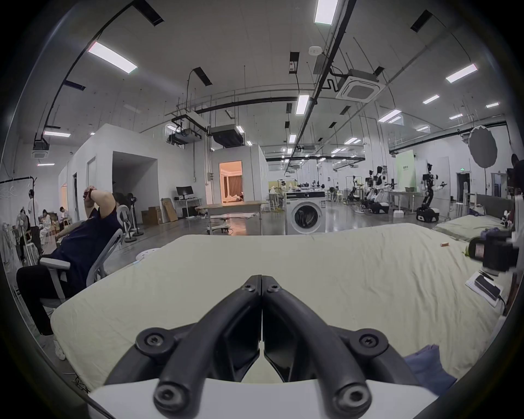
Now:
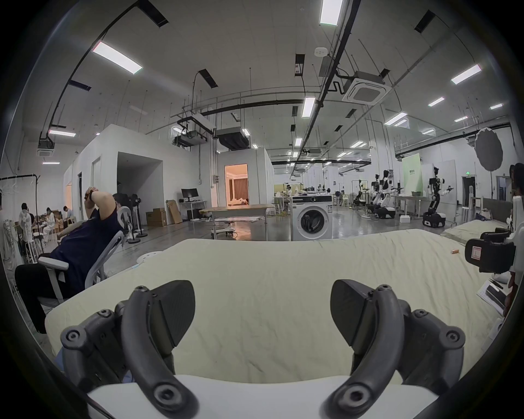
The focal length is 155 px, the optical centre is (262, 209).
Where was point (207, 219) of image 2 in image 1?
[202, 216]
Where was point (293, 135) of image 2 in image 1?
[287, 131]
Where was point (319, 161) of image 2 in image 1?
[314, 157]
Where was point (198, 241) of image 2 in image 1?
[195, 237]
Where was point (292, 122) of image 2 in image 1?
[286, 119]
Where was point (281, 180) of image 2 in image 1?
[275, 177]
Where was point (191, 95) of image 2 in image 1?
[185, 93]
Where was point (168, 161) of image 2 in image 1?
[162, 159]
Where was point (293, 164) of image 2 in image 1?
[287, 161]
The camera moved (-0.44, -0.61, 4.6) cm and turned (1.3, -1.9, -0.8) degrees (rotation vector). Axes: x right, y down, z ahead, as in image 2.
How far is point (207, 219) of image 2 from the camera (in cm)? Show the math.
In image 1: (202, 216)
Lens distortion: small
With the camera's turn undone = (202, 216) rotated by (-1.3, 1.9, 0.8) degrees = (208, 219)
Disparity in x = 208 - 207 = 1 px, too small to triangulate
Estimated depth ≈ 598.1 cm
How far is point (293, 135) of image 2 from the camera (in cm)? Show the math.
In image 1: (287, 131)
Lens distortion: too large to triangulate
Estimated depth ≈ 877.2 cm
